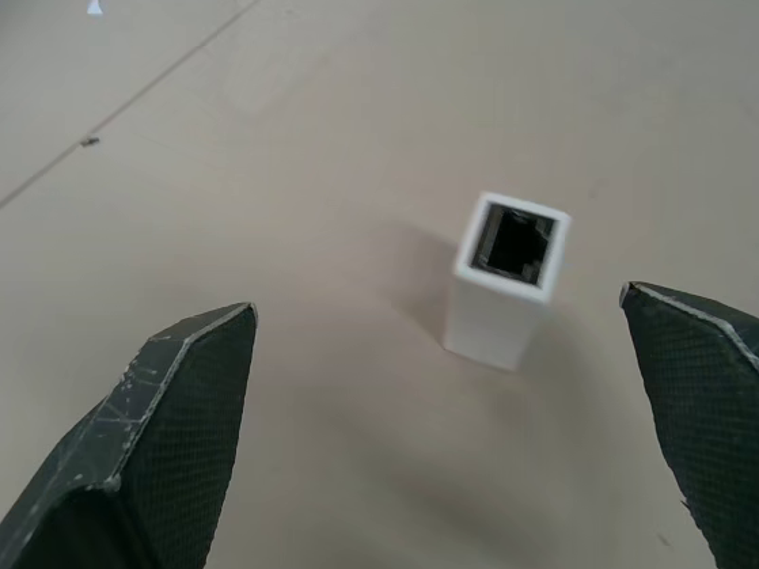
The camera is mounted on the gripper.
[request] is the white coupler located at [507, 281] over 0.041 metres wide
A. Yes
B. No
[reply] B.
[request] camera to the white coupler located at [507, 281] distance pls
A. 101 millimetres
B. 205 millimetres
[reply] A.
